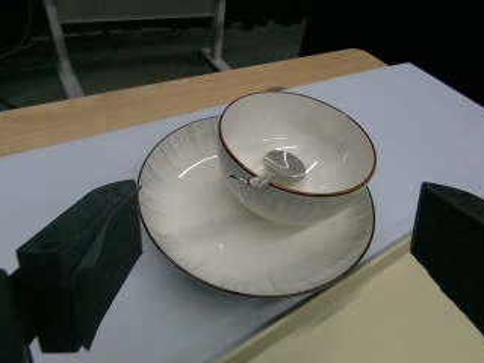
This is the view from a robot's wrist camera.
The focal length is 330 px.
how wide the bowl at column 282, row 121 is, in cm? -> approx. 11.1 cm
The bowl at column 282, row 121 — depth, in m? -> approx. 0.275 m
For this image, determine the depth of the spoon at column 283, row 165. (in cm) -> approx. 26.7 cm
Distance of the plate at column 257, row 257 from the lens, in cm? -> approx. 23.8 cm
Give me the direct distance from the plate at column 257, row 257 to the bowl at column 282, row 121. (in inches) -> approx. 4.5 in
